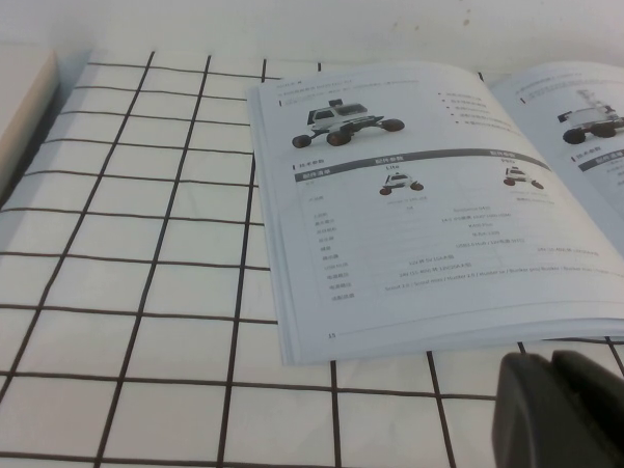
<question>Give me the direct distance from the spot at (75, 211) to the spot at (306, 440). Measure in cm.</question>
<answer>19.9 centimeters.</answer>
<question>What's the z-distance of the spot at (306, 440) from the camera? Measure in cm.</question>
<answer>26.3 centimeters.</answer>
<question>Estimate the distance from the camera to the spot at (75, 211). Measure in cm.</question>
<answer>36.7 centimeters.</answer>
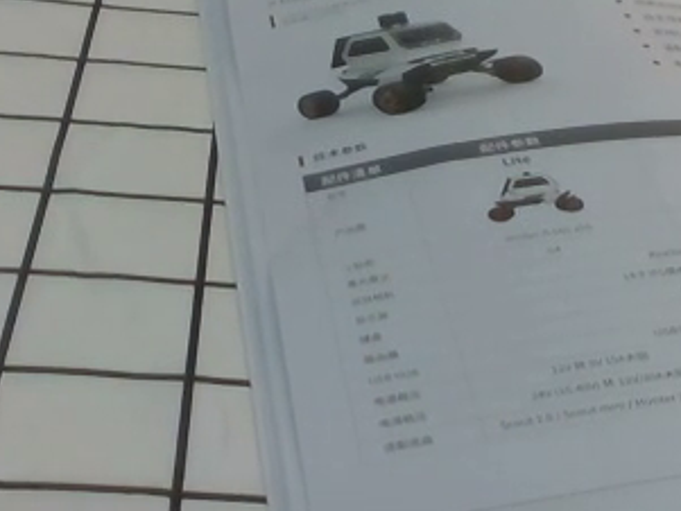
<question>Give me the direct distance from the spot at (589, 299) to the spot at (494, 166). Measure in cm.</question>
<answer>6.5 centimeters.</answer>
<question>What's the z-distance of the spot at (340, 200) from the camera? Measure in cm.</question>
<answer>39.9 centimeters.</answer>
<question>Estimate the distance from the camera to the spot at (182, 139). Measure in cm.</question>
<answer>42.9 centimeters.</answer>
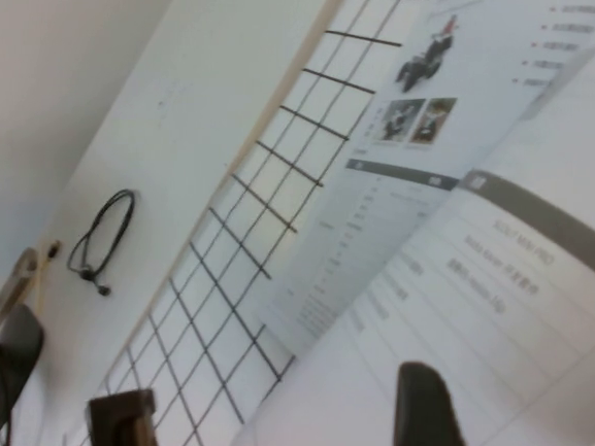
<question>Give me the direct distance from the spot at (14, 277) to the spot at (321, 82). Measure in cm.</question>
<answer>72.1 centimeters.</answer>
<question>What's the z-distance of the spot at (14, 277) from the camera? Measure in cm.</question>
<answer>103.9 centimeters.</answer>
<question>Estimate the distance from the camera to the spot at (377, 11). Measure in cm.</question>
<answer>53.6 centimeters.</answer>
